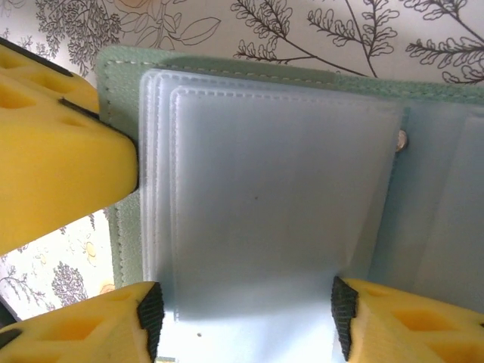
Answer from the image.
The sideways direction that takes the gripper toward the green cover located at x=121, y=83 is left.
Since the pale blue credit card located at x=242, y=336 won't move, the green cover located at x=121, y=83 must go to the right in the image to meet it.
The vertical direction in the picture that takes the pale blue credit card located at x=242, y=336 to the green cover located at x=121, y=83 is up.
